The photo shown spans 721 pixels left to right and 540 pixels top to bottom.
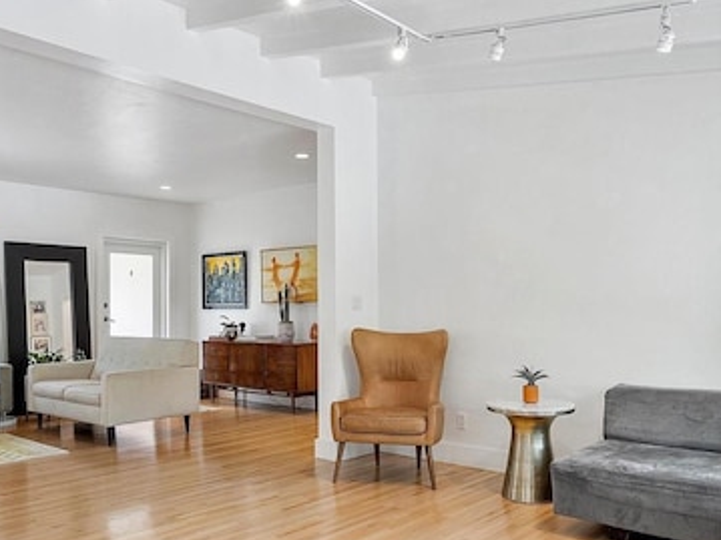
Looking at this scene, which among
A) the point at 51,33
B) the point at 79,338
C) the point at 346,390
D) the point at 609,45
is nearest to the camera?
the point at 51,33

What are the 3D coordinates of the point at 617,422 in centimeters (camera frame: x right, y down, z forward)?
(142, 85, 389)

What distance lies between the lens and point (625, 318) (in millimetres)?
4353

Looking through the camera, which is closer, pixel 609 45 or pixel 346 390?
pixel 609 45

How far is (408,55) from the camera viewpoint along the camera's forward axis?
15.0ft

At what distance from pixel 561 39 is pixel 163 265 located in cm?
648

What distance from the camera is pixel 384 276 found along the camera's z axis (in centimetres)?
538

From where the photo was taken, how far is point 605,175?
14.7 ft

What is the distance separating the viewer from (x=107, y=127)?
216 inches

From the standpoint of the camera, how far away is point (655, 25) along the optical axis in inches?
152

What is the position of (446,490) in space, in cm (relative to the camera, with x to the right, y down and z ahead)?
(53, 137, 429)

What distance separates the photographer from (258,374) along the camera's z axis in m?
7.78

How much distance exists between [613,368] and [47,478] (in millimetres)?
3805

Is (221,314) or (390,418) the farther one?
(221,314)

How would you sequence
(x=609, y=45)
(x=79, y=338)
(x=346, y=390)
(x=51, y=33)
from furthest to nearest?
1. (x=79, y=338)
2. (x=346, y=390)
3. (x=609, y=45)
4. (x=51, y=33)

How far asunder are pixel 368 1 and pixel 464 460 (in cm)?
311

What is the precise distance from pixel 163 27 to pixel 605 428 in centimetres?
330

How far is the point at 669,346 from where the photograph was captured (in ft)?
13.8

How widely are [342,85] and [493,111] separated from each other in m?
1.09

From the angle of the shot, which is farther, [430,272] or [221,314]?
[221,314]

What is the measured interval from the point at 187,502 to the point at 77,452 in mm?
1934

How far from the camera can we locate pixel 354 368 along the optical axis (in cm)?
518

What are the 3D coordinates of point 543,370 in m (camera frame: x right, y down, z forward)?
(1.20, 0.67, 4.64)
